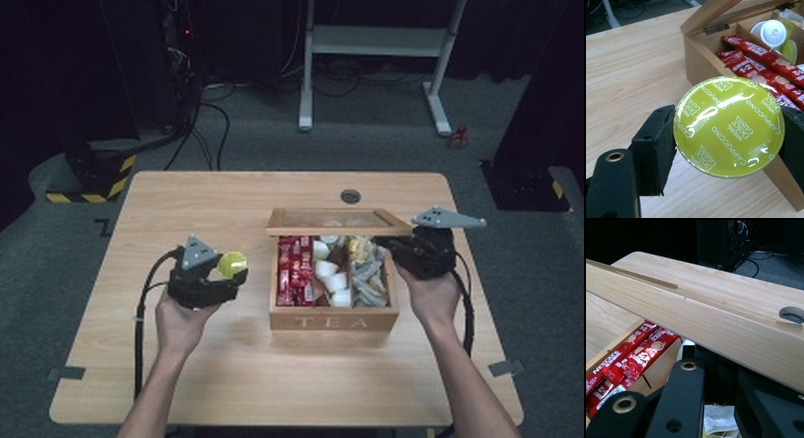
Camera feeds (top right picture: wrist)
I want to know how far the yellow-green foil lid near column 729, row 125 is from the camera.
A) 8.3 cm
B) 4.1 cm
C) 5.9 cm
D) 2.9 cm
A) 8.3 cm
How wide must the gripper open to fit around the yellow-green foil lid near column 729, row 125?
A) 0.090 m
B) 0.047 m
B) 0.047 m
